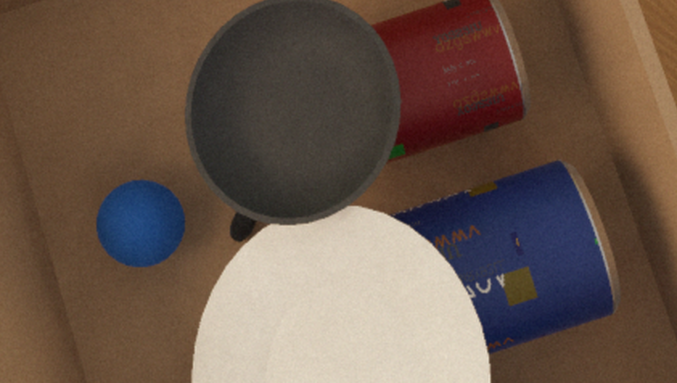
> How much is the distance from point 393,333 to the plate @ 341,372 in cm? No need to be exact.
~3 centimeters
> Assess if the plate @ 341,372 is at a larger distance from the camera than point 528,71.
no
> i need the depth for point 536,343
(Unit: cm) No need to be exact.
~56 centimeters
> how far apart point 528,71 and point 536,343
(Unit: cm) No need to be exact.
~14 centimeters
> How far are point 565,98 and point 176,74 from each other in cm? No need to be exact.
~20 centimeters
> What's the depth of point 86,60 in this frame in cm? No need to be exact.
~58 centimeters
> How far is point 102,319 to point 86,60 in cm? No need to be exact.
~13 centimeters
